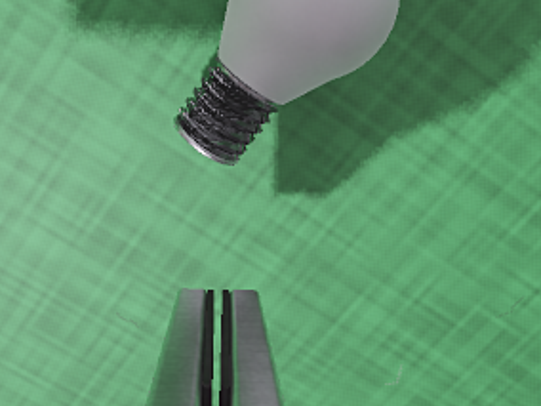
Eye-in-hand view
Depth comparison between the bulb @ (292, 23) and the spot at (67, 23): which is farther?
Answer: the spot at (67, 23)
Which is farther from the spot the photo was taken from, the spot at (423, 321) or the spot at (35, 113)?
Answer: the spot at (423, 321)
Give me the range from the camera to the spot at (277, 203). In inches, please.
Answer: 5.4 in
